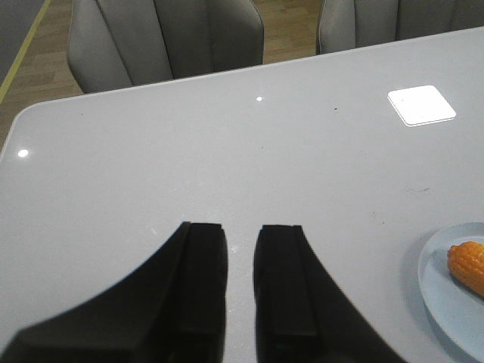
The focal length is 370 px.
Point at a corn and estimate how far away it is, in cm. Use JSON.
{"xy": [466, 257], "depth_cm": 42.9}
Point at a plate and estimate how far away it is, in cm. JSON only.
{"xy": [456, 308], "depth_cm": 43.0}
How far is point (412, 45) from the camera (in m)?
0.807
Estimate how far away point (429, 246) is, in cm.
47.8
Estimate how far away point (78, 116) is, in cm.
74.5
